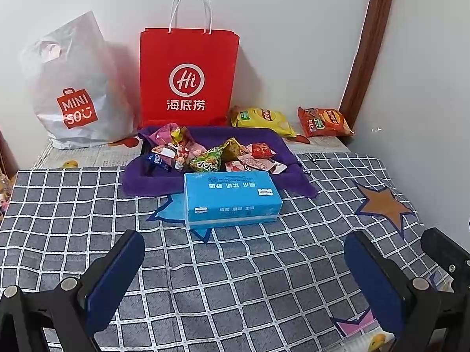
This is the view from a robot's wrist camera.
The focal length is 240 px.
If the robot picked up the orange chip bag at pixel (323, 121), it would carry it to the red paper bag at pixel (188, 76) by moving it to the left in the frame.
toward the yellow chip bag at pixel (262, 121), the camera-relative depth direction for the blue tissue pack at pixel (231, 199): farther
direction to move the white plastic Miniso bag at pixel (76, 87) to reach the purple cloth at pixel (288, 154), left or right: right
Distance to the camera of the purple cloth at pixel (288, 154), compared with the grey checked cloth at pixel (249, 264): farther.
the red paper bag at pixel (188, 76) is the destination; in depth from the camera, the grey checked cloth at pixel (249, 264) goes farther
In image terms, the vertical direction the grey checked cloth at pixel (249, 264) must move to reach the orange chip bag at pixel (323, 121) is up.
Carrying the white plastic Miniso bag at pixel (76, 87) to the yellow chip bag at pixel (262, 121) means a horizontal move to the right in the frame.
